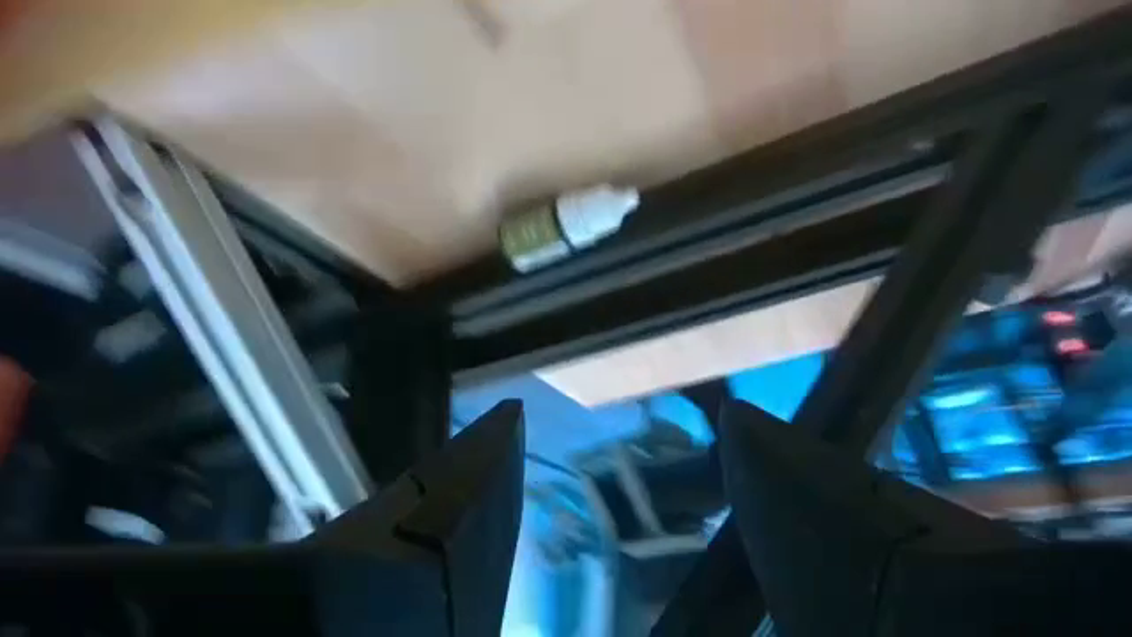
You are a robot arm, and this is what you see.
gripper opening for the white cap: 0.016 meters
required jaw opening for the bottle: 0.018 meters
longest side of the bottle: 0.050 meters
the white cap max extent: 0.027 meters
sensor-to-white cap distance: 0.191 meters
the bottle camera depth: 0.194 meters
